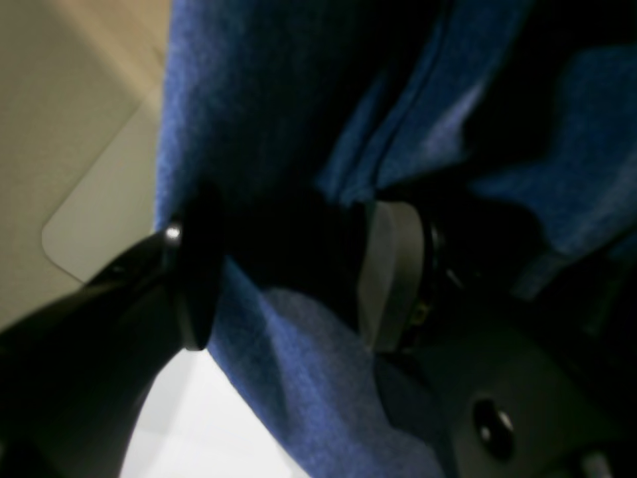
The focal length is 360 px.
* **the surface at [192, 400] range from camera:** 23 cm.
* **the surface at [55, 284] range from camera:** 33 cm.
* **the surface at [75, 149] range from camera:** 37 cm.
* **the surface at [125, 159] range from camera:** 42 cm.
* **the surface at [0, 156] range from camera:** 31 cm.
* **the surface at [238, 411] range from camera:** 21 cm.
